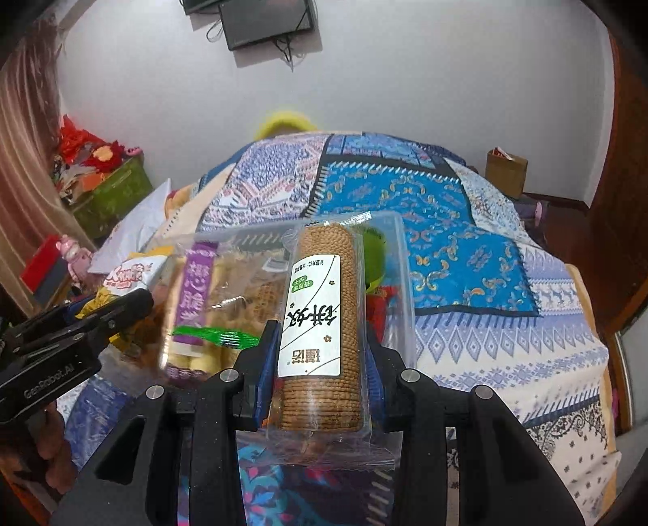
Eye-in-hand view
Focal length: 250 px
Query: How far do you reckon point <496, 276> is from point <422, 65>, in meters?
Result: roughly 1.123m
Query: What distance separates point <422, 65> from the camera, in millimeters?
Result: roughly 772mm
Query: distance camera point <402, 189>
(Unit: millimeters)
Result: roughly 330mm
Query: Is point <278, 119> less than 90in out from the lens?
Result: yes
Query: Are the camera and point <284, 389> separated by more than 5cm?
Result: yes
